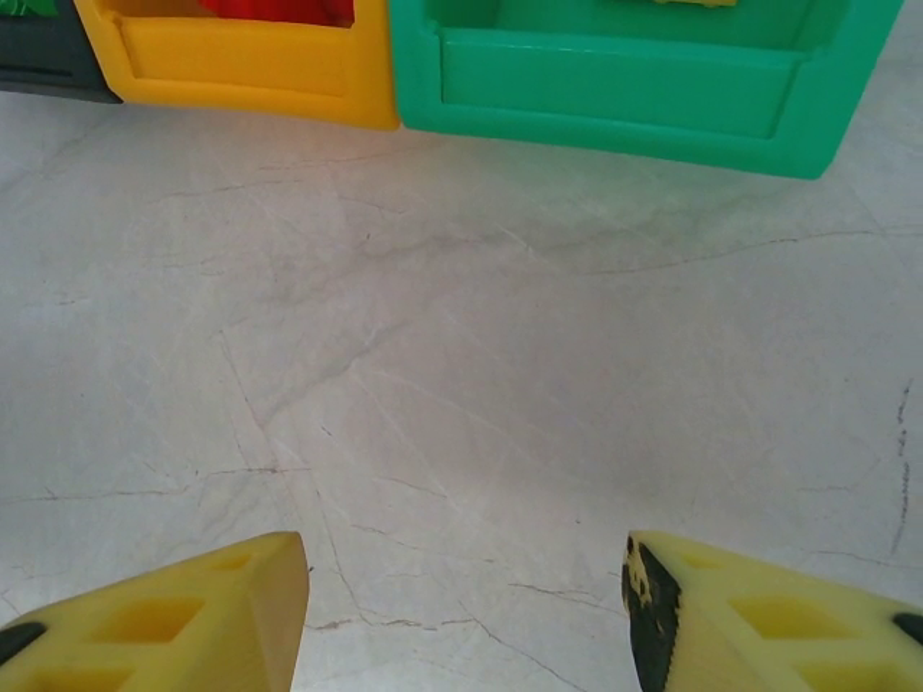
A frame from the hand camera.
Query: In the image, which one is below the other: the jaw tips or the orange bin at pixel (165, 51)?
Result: The jaw tips.
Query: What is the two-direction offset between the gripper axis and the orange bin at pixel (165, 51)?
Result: Left: 10.3 cm; up: 7.9 cm.
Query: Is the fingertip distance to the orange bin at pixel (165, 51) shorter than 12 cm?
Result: Nope.
